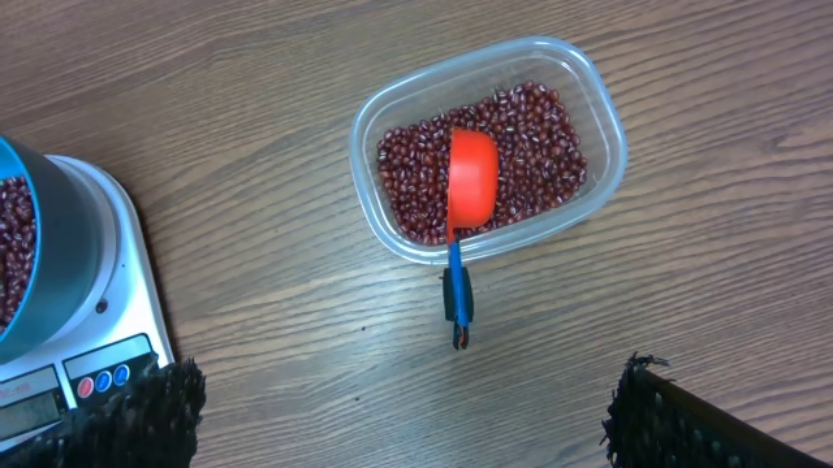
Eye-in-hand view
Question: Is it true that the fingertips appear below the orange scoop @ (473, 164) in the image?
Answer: Yes.

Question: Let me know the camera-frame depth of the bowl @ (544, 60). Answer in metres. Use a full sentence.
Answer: By my estimate, the bowl @ (544, 60) is 0.27 m from the camera.

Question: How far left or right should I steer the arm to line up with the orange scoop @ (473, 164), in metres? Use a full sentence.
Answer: The off-center distance of the orange scoop @ (473, 164) from the gripper centerline is 0.03 m to the right.

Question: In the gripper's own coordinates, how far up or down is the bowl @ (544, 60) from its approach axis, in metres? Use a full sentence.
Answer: Seen from the wrist camera, the bowl @ (544, 60) sits off the gripper axis vertically, at 0.06 m up.

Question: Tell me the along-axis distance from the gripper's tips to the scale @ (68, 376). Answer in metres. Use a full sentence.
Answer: The forward distance from the fingertips along the approach axis to the scale @ (68, 376) is 0.16 m.

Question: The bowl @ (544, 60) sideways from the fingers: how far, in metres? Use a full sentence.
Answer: Laterally, the bowl @ (544, 60) lies away from the gripper tips by 0.08 m to the right.

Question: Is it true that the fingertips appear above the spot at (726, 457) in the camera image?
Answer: Yes.

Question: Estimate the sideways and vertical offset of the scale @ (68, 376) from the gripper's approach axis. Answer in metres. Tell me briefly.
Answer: Move 0.25 m to the left and 0.15 m down.

